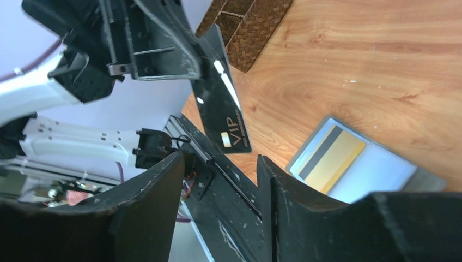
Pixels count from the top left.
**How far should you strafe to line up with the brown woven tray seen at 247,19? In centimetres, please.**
right by 4.4 cm

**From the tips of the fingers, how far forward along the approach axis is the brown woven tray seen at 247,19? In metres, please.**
0.404 m

